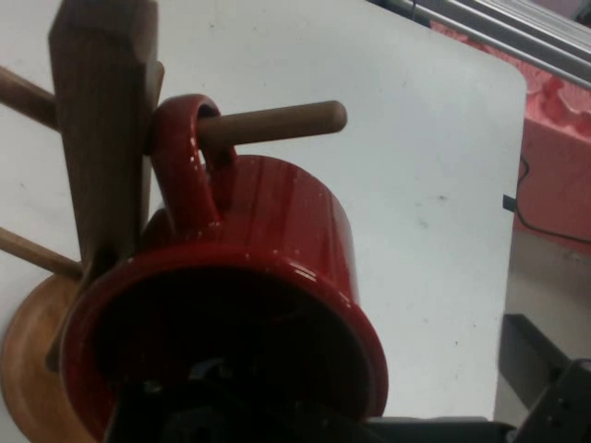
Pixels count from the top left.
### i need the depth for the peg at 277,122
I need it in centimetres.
15.7

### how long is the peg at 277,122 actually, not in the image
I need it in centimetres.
4.4

